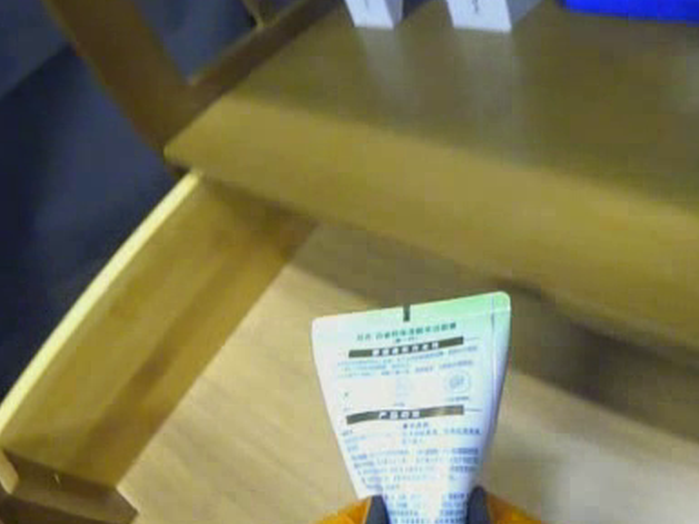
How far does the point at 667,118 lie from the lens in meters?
0.20

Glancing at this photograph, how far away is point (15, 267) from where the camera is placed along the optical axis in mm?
838

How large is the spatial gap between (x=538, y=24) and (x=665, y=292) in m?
0.19

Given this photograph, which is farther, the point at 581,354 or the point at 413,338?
the point at 581,354

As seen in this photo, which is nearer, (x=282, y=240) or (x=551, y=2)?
(x=551, y=2)

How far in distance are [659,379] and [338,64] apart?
0.24 meters

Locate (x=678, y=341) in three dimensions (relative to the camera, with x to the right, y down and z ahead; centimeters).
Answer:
(9.5, 2.7, 15.3)

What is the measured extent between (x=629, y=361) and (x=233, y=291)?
22.1cm

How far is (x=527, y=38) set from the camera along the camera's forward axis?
266mm

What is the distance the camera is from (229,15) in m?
0.76

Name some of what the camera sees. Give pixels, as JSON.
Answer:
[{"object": "white tube", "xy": [414, 417]}]

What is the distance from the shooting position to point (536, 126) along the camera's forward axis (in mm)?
226

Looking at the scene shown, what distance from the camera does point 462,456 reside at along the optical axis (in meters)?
0.13

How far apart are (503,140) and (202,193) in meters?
0.16

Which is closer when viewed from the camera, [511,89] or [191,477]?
[511,89]

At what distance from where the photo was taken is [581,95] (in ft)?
0.75

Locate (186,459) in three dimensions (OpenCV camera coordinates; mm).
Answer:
(-96, 127, 314)

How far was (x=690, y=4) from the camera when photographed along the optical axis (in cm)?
22.8
